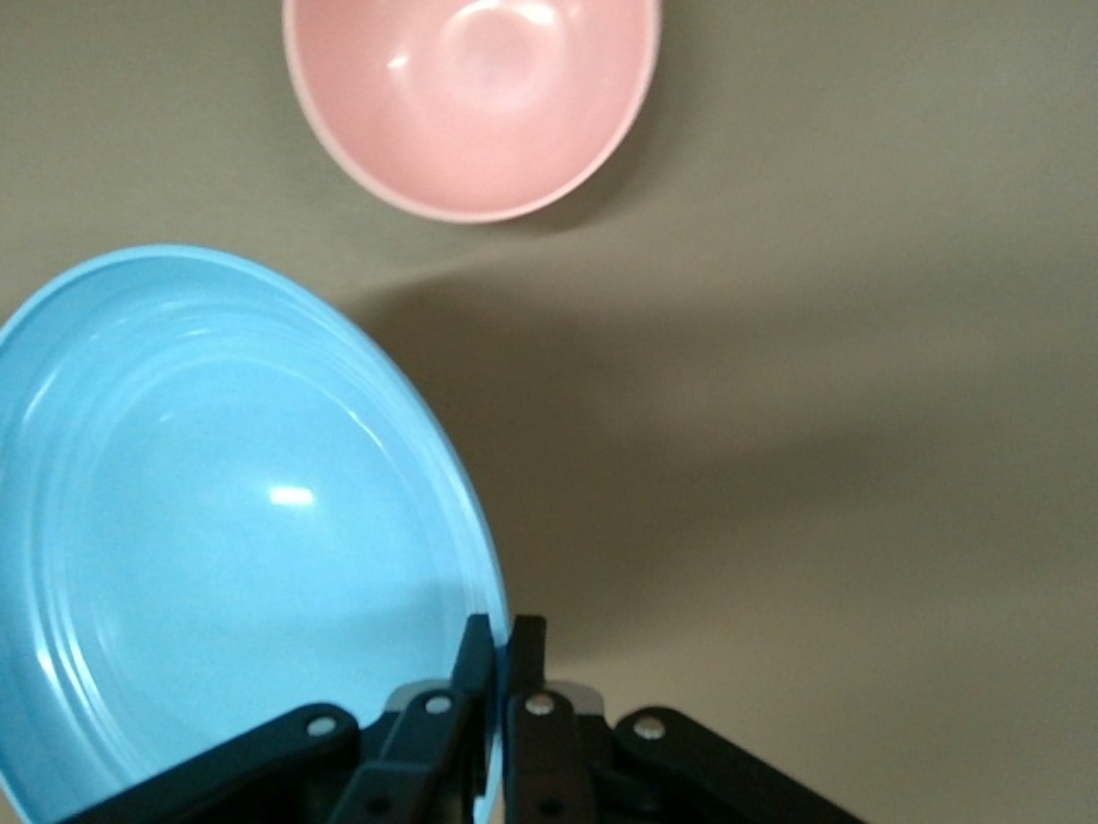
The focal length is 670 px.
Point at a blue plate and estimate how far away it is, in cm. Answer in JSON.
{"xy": [246, 539], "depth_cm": 18.5}
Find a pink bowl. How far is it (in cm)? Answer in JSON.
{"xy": [470, 110], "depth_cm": 28.3}
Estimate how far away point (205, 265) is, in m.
0.16
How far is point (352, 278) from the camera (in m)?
0.31
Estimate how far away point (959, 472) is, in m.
0.32
